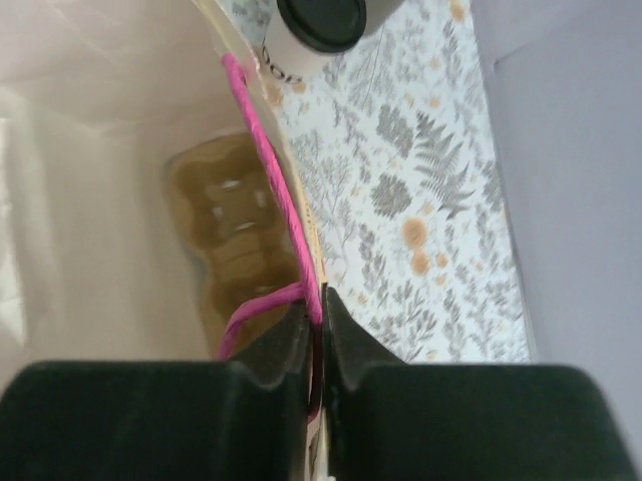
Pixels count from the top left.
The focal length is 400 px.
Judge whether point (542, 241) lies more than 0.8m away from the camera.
No.
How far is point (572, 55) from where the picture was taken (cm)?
~51.3cm.
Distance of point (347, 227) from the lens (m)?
~0.481m.
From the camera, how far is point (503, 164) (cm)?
~61.0cm.
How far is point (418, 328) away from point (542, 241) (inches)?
~9.5in.
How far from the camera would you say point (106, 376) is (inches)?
~1.3in.
